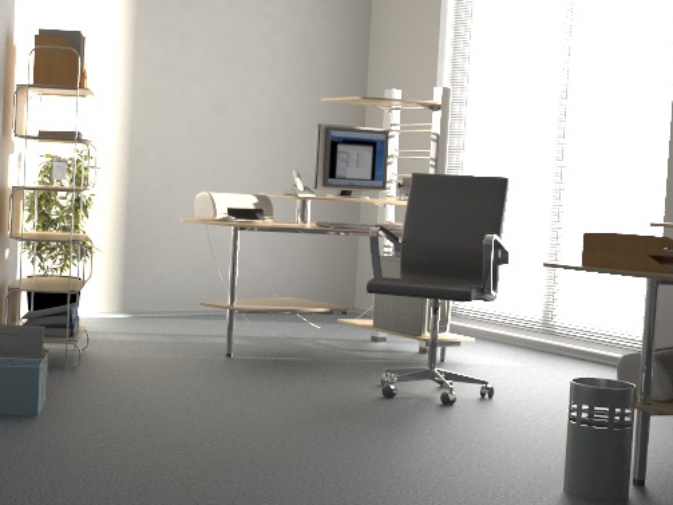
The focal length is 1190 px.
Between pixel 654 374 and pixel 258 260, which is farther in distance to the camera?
pixel 258 260

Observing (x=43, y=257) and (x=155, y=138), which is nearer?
(x=43, y=257)

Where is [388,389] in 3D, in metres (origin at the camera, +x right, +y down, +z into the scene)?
(0.24, 0.63, 5.53)

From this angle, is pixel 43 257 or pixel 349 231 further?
pixel 43 257

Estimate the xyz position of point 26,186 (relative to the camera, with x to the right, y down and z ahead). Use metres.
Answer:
(-1.51, -0.32, 5.67)

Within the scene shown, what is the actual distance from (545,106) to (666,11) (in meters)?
1.05

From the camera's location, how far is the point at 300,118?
340 inches

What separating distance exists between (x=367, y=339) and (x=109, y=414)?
3.00 meters

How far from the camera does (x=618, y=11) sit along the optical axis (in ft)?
23.4

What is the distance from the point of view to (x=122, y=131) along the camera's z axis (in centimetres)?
783

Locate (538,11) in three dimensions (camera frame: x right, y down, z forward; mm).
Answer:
(1278, -1533, 7662)

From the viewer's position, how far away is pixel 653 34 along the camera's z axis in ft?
23.1

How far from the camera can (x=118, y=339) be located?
684 centimetres

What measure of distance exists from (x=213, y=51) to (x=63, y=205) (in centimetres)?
153

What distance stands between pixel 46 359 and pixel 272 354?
75.9 inches

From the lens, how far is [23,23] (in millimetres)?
6382

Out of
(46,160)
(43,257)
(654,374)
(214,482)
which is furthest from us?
(46,160)

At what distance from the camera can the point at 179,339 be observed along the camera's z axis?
7.00 m

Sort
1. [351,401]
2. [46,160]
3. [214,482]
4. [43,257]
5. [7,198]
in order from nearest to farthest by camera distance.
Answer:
1. [214,482]
2. [351,401]
3. [7,198]
4. [43,257]
5. [46,160]

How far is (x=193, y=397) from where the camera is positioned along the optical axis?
17.2 feet

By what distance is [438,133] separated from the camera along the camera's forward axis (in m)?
6.98

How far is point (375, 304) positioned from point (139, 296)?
1.82 m

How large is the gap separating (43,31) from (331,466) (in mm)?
2928
